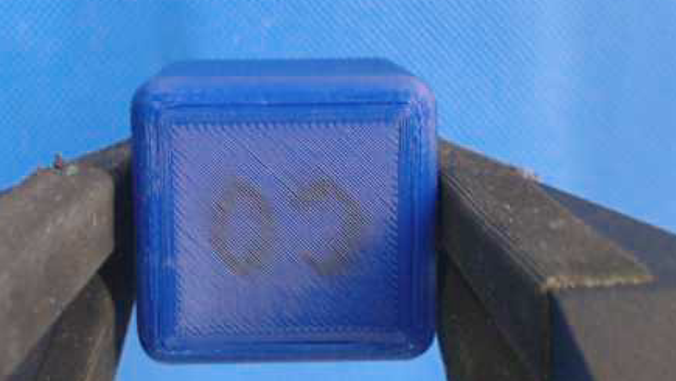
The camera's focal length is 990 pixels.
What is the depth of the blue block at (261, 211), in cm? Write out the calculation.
True span ≈ 3.8 cm
Edge pixels: (134, 213), (433, 209)
Span in pixels = √((433 − 134)² + (213 − 209)²) = 299 px
Depth = focal length × true span ÷ span in pixels = 990 × 3.8 ÷ 299 = 12.6 cm
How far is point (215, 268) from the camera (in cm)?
12.4
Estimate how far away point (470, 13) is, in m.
0.220
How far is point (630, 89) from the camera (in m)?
0.224
